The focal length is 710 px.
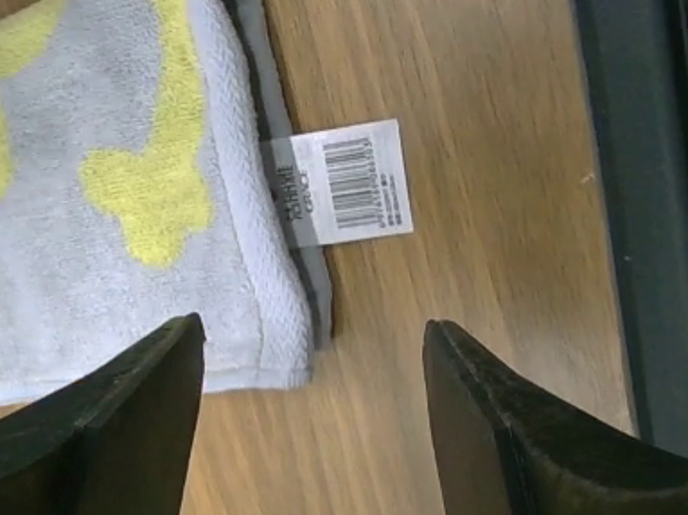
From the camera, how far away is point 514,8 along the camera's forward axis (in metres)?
0.163

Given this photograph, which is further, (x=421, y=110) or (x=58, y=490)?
(x=421, y=110)

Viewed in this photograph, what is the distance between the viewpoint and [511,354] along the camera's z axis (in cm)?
18.5

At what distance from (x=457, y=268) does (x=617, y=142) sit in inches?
1.96

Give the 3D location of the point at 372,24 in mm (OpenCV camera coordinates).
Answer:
(7, -59, 177)

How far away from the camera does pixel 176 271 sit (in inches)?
8.43

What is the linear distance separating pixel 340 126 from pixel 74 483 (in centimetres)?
12.7

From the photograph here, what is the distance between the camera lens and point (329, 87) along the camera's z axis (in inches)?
7.31

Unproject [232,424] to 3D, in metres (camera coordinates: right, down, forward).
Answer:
(-0.036, 0.054, 0.227)

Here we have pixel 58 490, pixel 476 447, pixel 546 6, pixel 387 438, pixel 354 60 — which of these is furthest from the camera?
pixel 387 438

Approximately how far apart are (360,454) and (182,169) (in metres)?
0.099

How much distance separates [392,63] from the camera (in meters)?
0.178

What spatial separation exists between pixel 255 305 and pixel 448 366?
95 millimetres

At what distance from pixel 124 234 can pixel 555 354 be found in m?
0.132

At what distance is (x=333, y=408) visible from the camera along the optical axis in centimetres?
21.0

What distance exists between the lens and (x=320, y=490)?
219 mm

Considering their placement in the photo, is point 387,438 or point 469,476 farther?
point 387,438

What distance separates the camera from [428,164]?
7.11 inches

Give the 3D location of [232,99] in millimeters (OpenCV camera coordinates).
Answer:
(-30, -42, 188)

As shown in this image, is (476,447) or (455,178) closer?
(476,447)

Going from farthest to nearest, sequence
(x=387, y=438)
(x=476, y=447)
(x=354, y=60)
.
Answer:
(x=387, y=438)
(x=354, y=60)
(x=476, y=447)

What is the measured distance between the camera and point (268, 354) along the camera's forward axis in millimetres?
206

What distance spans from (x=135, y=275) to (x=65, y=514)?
150 millimetres
